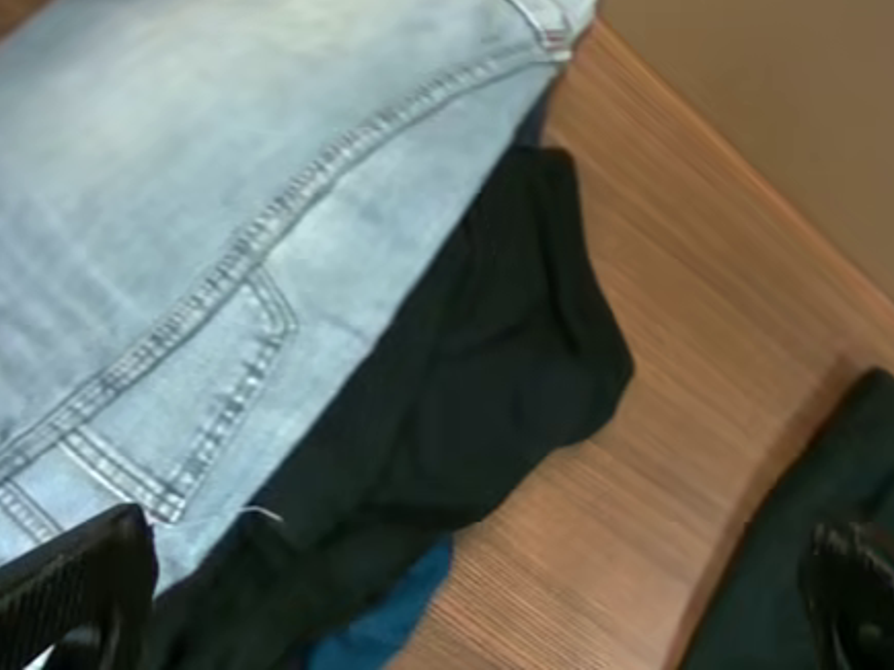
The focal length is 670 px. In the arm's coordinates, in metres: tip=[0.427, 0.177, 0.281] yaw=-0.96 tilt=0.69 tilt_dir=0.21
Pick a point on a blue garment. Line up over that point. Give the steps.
Blue garment: pixel (373, 638)
Spot straight below the gripper: (326, 452)
Offset right in the picture ≈ 0.031 m
Offset up in the picture ≈ -0.096 m
Picture right, in the arm's axes = (cos(yaw), sin(yaw)) = (cos(-0.96), sin(-0.96)) = (0.574, -0.819)
Picture up, in the arm's axes = (-sin(yaw), cos(yaw)) = (0.819, 0.574)
Move = offset right * picture right + offset up * picture up = 0.031 * (0.574, -0.819) + (-0.096) * (0.819, 0.574) = (-0.061, -0.080) m
Goal = tip + move = (0.427, 0.177) + (-0.061, -0.080) = (0.366, 0.097) m
Distance to move = sqrt((-0.061)^2 + (-0.080)^2) = 0.101 m
Lined up before moving (within 0.02 m)? 0.101 >= 0.02, so no
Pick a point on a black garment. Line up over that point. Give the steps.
Black garment: pixel (488, 383)
Spot straight below the gripper: (326, 452)
Offset right in the picture ≈ 0.075 m
Offset up in the picture ≈ 0.033 m
Picture right, in the arm's axes = (cos(yaw), sin(yaw)) = (cos(-0.96), sin(-0.96)) = (0.574, -0.819)
Picture up, in the arm's axes = (-sin(yaw), cos(yaw)) = (0.819, 0.574)
Move = offset right * picture right + offset up * picture up = 0.075 * (0.574, -0.819) + 0.033 * (0.819, 0.574) = (0.070, -0.042) m
Goal = tip + move = (0.427, 0.177) + (0.070, -0.042) = (0.497, 0.135) m
Distance to move = sqrt(0.070^2 + (-0.042)^2) = 0.082 m
Lined up before moving (within 0.02 m)? 0.082 >= 0.02, so no
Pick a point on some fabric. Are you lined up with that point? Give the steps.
Fabric: pixel (136, 227)
Spot straight below the gripper: (326, 452)
Offset right in the picture ≈ -0.089 m
Offset up in the picture ≈ 0.099 m
Picture right, in the arm's axes = (cos(yaw), sin(yaw)) = (cos(-0.96), sin(-0.96)) = (0.574, -0.819)
Picture up, in the arm's axes = (-sin(yaw), cos(yaw)) = (0.819, 0.574)
Move = offset right * picture right + offset up * picture up = -0.089 * (0.574, -0.819) + 0.099 * (0.819, 0.574) = (0.030, 0.130) m
Goal = tip + move = (0.427, 0.177) + (0.030, 0.130) = (0.457, 0.307) m
Distance to move = sqrt(0.030^2 + 0.130^2) = 0.133 m
Lined up (within 0.02 m)? 0.133 >= 0.02, so no
